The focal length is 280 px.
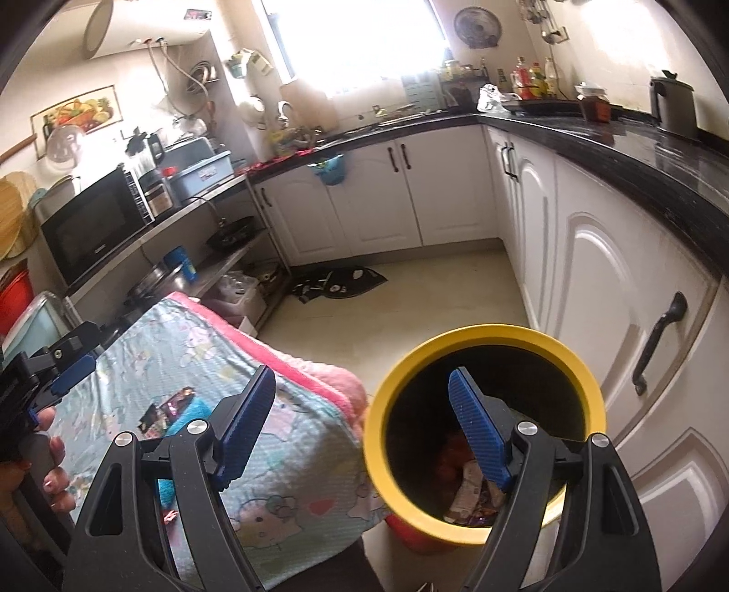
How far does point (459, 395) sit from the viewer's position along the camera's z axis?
101 millimetres

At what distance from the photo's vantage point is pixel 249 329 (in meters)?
1.314

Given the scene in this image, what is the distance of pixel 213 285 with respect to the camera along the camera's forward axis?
1241 mm

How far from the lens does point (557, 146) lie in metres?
0.281

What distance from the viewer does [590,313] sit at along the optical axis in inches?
12.89

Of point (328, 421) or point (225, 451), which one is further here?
point (328, 421)

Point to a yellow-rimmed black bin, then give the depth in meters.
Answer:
[483,346], 0.347 meters

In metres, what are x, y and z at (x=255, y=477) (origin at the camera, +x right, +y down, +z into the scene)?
(-0.104, 0.174, 0.218)

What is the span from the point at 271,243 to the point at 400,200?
826 mm

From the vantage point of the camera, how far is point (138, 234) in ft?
2.689

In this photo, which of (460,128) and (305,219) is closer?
(460,128)

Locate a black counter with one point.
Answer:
(638, 150)

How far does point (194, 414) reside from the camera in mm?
261

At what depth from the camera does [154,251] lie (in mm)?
1189

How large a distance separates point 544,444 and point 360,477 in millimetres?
272

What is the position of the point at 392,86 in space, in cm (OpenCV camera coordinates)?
(19.2, -133.9, 137.8)

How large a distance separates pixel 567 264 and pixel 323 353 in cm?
99.5

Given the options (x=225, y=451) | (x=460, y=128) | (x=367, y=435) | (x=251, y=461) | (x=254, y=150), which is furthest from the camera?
(x=254, y=150)

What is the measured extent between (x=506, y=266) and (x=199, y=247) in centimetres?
172.7

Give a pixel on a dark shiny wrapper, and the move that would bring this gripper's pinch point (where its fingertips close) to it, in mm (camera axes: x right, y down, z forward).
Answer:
(166, 408), offset (-267, 111, 162)
